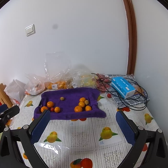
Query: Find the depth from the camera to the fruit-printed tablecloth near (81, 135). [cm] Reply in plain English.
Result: The range from the camera to the fruit-printed tablecloth near (81, 135) is 29.1 centimeters.
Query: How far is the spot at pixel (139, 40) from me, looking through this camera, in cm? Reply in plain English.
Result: In camera coordinates, the spot at pixel (139, 40) has a depth of 43.6 centimeters.
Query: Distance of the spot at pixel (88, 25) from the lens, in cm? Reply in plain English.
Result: Along the camera's viewing axis, the spot at pixel (88, 25) is 46.6 centimeters out.
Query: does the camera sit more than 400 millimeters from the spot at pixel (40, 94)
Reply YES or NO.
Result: YES.
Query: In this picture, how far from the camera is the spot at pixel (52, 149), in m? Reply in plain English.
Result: From the lens, the spot at pixel (52, 149) is about 0.229 meters away.
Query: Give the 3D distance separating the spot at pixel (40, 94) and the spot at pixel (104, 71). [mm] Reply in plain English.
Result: The estimated distance from the spot at pixel (104, 71) to the spot at pixel (40, 94) is 560 millimeters.
